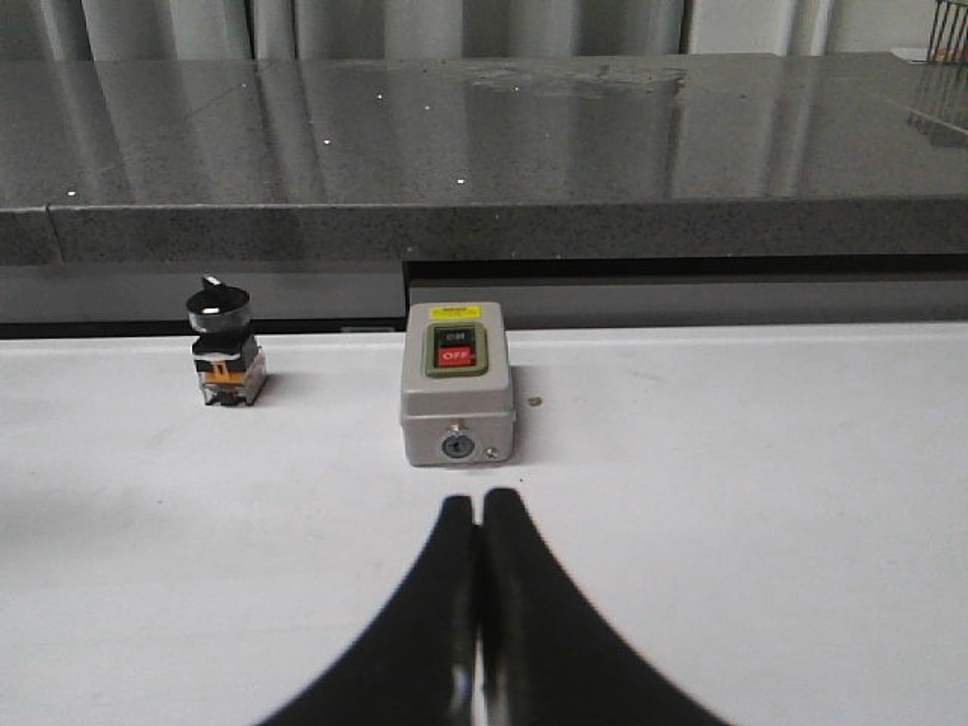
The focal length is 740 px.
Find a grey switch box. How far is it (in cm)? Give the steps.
Pixel: (456, 384)
Edge pixels: (401, 384), (511, 384)
Size in pixels = 511 - 401 = 110 px
Actual size: about 5.6 cm
Distance = focal length * actual size / size in pixels = 740 * 5.6 / 110 = 37.7 cm
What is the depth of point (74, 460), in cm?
40.5
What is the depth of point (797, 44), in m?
1.017
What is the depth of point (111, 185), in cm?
51.1
